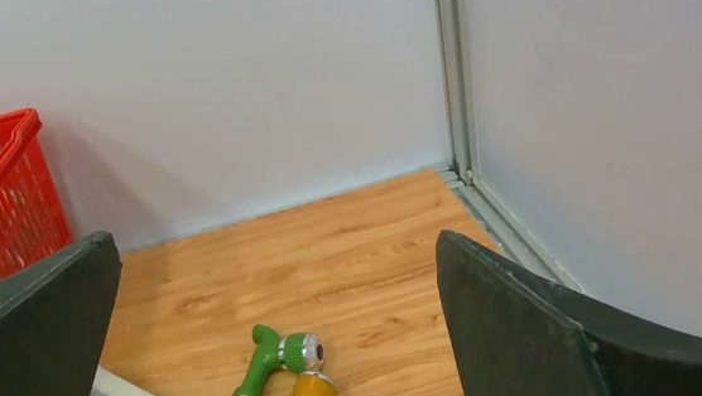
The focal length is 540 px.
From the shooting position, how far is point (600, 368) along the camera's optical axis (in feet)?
0.253

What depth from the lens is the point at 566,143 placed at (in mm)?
557

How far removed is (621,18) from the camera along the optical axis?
43.2cm

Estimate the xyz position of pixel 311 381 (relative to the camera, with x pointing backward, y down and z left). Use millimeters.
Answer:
(-477, 160, 36)

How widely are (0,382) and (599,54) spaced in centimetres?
49.1

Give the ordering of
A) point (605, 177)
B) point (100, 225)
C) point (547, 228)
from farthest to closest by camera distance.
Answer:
point (100, 225) → point (547, 228) → point (605, 177)

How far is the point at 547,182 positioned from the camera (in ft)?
2.023

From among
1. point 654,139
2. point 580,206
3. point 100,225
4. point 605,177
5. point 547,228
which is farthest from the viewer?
point 100,225

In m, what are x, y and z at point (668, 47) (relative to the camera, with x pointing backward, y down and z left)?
(-0.396, -0.104, -0.214)

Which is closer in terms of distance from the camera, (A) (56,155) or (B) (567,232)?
(B) (567,232)

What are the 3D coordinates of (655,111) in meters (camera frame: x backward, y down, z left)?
(-0.426, -0.064, -0.221)

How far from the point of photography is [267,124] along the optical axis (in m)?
0.746

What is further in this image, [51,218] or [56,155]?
[56,155]

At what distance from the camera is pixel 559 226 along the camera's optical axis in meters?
0.619

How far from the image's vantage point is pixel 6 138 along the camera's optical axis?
24.61 inches

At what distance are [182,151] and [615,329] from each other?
27.96 inches

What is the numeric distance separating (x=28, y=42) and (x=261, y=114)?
310mm

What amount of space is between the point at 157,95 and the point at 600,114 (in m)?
0.511

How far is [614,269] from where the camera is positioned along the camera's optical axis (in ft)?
1.766

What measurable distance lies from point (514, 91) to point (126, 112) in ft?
1.586

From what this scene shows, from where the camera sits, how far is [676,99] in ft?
1.324

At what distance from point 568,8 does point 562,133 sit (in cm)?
12.2

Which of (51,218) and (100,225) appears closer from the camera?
(51,218)
